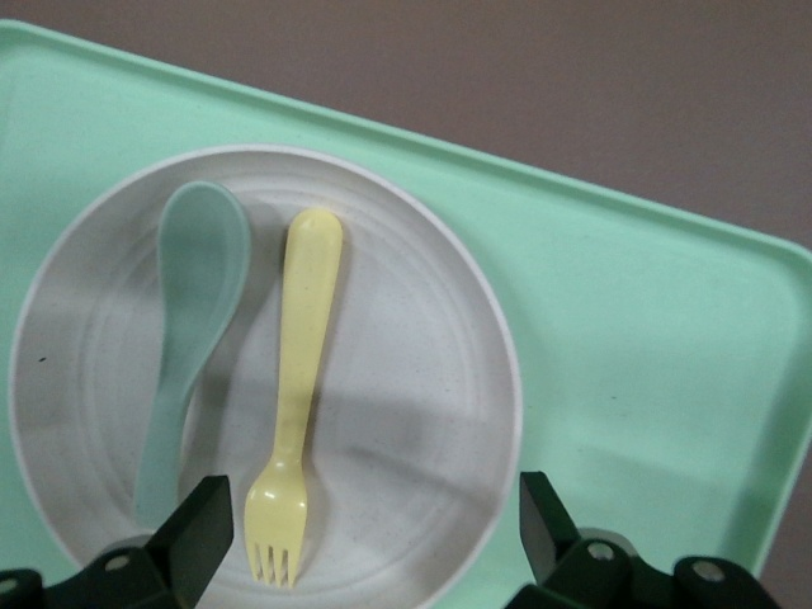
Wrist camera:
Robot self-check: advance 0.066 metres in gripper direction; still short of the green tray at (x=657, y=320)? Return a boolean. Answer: False
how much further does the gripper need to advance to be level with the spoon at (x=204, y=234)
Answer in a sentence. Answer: Depth-wise, along the approach, the spoon at (x=204, y=234) lies in front of the fingers by 3.3 centimetres.
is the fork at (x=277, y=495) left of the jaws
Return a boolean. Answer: True
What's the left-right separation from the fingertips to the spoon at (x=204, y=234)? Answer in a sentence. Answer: The horizontal offset in the image from the tool tip to the spoon at (x=204, y=234) is 6.7 centimetres to the left.
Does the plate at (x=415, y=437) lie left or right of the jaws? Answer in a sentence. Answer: Relative to my fingers, the plate at (x=415, y=437) is on my right.
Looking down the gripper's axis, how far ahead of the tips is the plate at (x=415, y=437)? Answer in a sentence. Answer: Moving straight along its axis, the tool tip reaches the level of the plate at (x=415, y=437) after 4.2 centimetres.
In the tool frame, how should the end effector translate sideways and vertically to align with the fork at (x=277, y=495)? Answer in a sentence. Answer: The gripper should go 4.3 centimetres to the left and 2.2 centimetres down.
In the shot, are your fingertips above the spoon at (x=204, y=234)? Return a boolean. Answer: False.
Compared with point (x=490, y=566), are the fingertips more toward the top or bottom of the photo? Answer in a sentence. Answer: The fingertips are nearer the top of the photo than point (x=490, y=566).
